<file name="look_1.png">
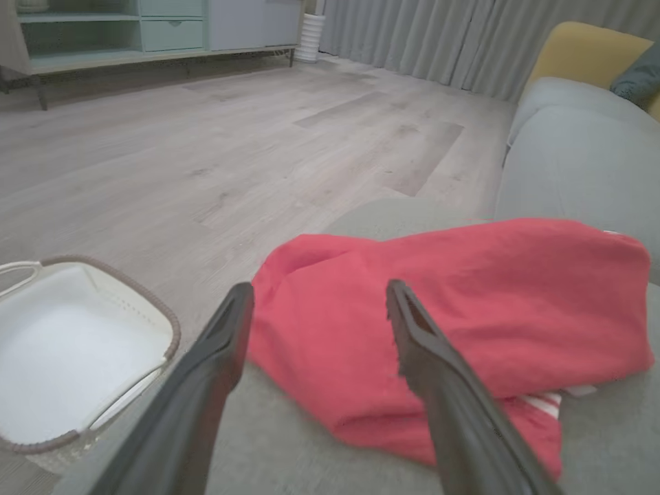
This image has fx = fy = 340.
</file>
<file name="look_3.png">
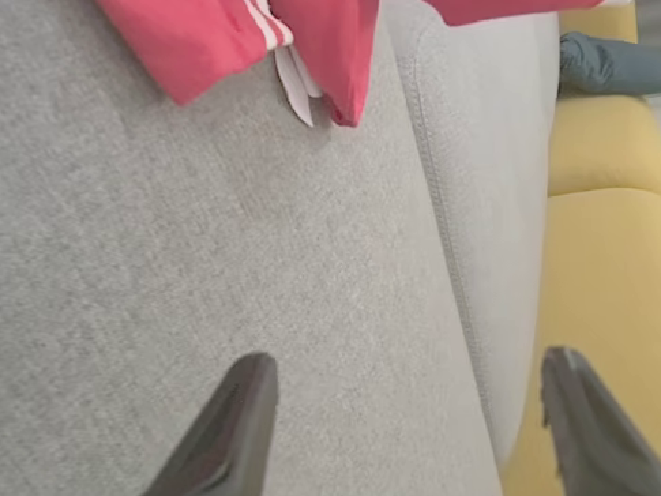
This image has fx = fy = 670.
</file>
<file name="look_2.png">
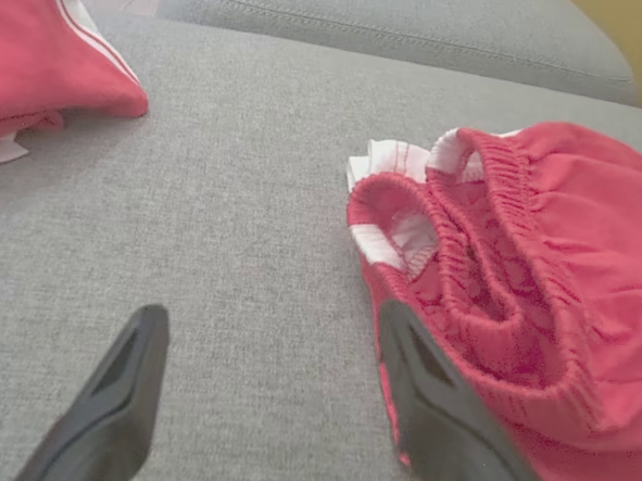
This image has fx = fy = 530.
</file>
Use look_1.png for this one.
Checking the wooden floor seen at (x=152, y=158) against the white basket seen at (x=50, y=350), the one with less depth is the white basket.
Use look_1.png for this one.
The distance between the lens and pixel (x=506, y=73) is 315cm.
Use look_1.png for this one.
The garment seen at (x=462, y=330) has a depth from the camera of 18cm.
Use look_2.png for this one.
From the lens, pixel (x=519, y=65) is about 60cm away.
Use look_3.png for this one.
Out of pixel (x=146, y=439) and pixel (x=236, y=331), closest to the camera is pixel (x=146, y=439).
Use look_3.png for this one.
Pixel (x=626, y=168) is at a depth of 172cm.
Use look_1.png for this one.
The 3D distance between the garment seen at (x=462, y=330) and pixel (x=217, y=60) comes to 296cm.
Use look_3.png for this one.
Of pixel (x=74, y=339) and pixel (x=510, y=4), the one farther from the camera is pixel (x=510, y=4).
